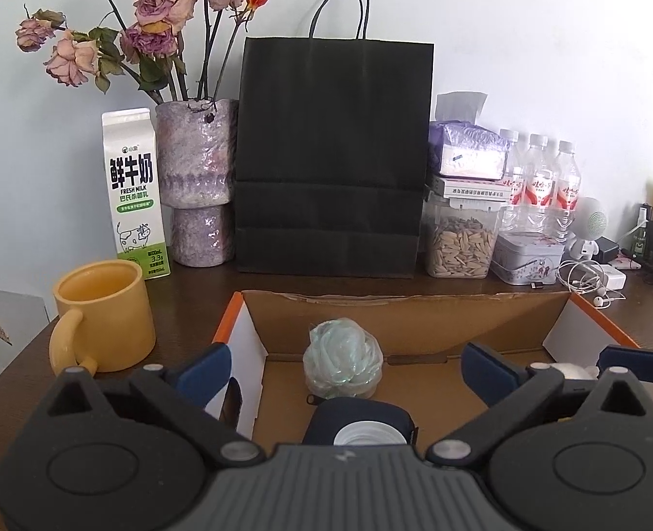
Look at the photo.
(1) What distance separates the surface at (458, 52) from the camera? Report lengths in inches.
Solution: The camera is separated from the surface at (458, 52) by 19.1 in.
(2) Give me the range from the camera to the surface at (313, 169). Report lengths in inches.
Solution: The surface at (313, 169) sits 18.2 in from the camera.
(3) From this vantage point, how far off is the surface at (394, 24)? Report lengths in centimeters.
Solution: Seen from the camera, the surface at (394, 24) lies at a depth of 47.3 cm.
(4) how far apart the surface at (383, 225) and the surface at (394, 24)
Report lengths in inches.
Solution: Straight-line distance, the surface at (383, 225) to the surface at (394, 24): 12.8 in.
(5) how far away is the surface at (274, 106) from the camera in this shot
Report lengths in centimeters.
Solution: The surface at (274, 106) is at a depth of 43.5 cm.
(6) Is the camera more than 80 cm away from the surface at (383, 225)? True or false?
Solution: False
